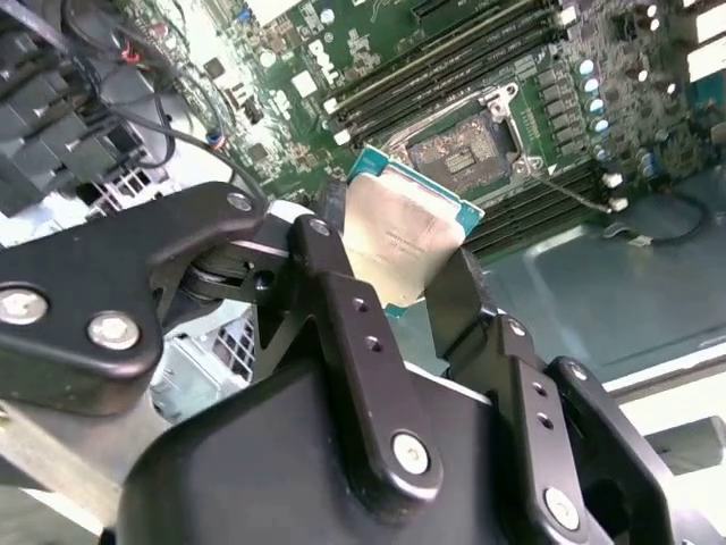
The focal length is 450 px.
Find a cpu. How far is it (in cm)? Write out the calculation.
Position in the image: (403, 233)
Edges: (344, 204), (442, 263)
Span in the image = √((442 - 344)² + (263 - 204)²) = 114 px
Physical span ≈ 3.8 cm
Depth = focal length × physical span / span in the image = 450 × 3.8 / 114 = 15.0 cm
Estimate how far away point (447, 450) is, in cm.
7.6
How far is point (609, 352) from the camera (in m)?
0.246
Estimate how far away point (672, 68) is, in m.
0.277
